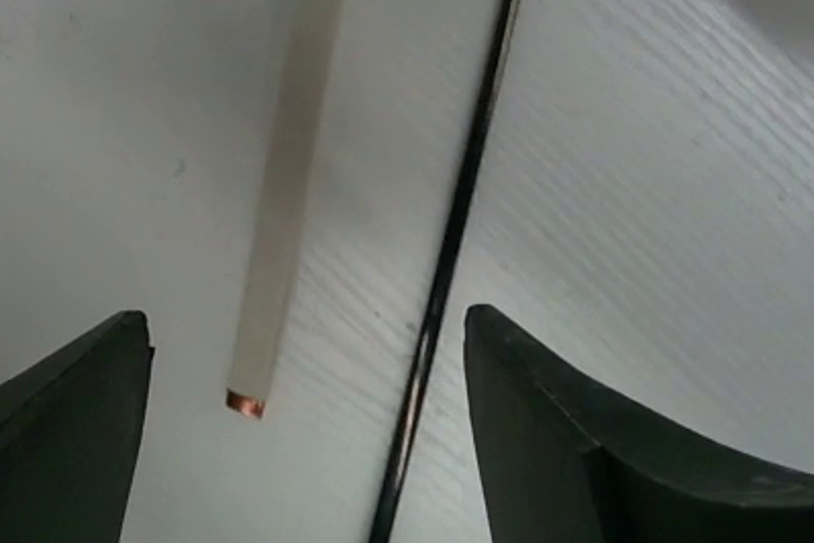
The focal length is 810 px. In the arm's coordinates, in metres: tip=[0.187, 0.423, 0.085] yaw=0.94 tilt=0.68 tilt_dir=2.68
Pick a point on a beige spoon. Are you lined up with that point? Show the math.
Beige spoon: at (321, 35)
Spot straight below the gripper: (343, 251)
Error right in the image ~ -0.005 m
Error up in the image ~ 0.054 m
Image right, in the arm's axes = (cos(yaw), sin(yaw)) = (cos(0.94), sin(0.94)) = (0.590, 0.808)
Image up, in the arm's axes = (-sin(yaw), cos(yaw)) = (-0.808, 0.590)
Move = error right * image right + error up * image up = -0.005 * (0.590, 0.808) + 0.054 * (-0.808, 0.590) = (-0.047, 0.028) m
New position = tip + move = (0.187, 0.423) + (-0.047, 0.028) = (0.140, 0.451) m
Length of the move = sqrt((-0.047)**2 + 0.028**2) = 0.055 m
Lined up (within 0.02 m)? 0.055 >= 0.02, so no
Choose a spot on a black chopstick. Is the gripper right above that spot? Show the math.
Black chopstick: at (464, 217)
Spot straight below the gripper: (343, 251)
Error right in the image ~ 0.030 m
Error up in the image ~ 0.010 m
Image right, in the arm's axes = (cos(yaw), sin(yaw)) = (cos(0.94), sin(0.94)) = (0.590, 0.808)
Image up, in the arm's axes = (-sin(yaw), cos(yaw)) = (-0.808, 0.590)
Move = error right * image right + error up * image up = 0.030 * (0.590, 0.808) + 0.010 * (-0.808, 0.590) = (0.010, 0.030) m
New position = tip + move = (0.187, 0.423) + (0.010, 0.030) = (0.197, 0.453) m
Length of the move = sqrt(0.010**2 + 0.030**2) = 0.032 m
Lined up (within 0.02 m)? 0.032 >= 0.02, so no
